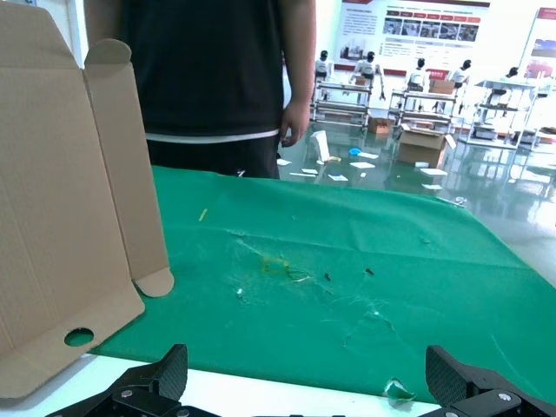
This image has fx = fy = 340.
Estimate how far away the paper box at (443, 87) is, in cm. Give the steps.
Real size ≈ 40.1 cm
Edges: (430, 86), (454, 88)
Apparent size = sqrt((454 - 430)^2 + (88 - 86)^2) = 24 px
Distance = focal length * real size / apparent size = 340 * 40.1 / 24 = 568.1 cm
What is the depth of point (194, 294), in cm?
40.2
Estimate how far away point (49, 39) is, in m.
0.279
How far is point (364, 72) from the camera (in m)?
5.273
